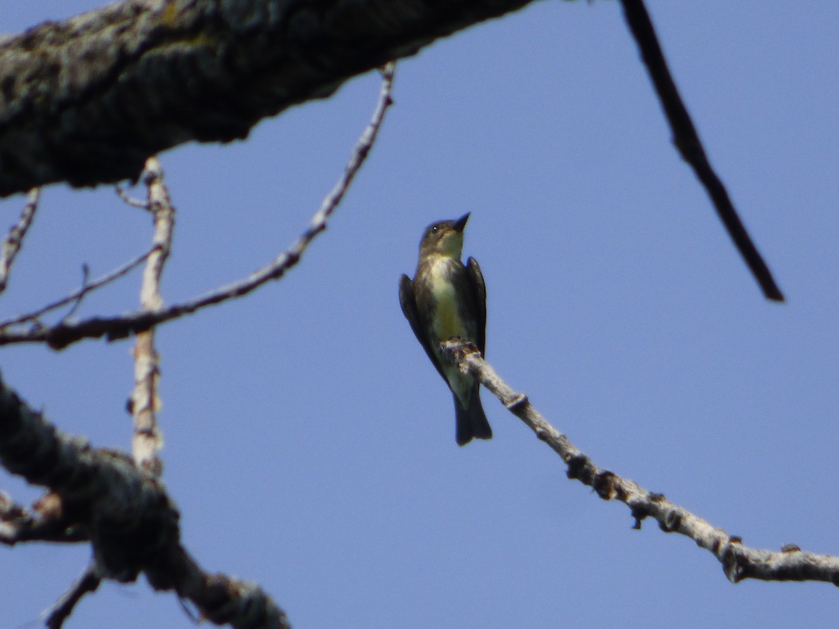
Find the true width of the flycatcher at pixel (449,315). About 5.5 cm.
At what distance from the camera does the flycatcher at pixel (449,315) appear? About 108.1 cm.
